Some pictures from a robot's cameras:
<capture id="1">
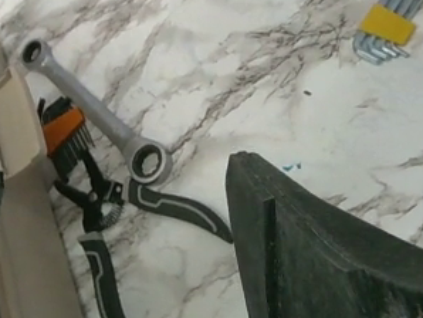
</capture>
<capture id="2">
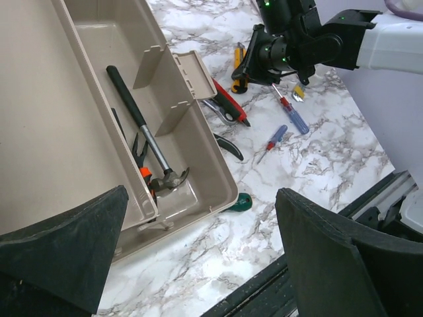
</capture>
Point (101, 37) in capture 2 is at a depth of 47.9 centimeters.
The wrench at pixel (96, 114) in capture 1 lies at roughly 49.8 centimeters from the camera.
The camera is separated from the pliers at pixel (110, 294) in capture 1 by 43.8 centimeters.
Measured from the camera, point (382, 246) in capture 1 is 9.0 centimeters away.
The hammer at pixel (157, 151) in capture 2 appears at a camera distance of 42.0 centimeters.
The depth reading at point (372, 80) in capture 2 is 72.6 centimeters.
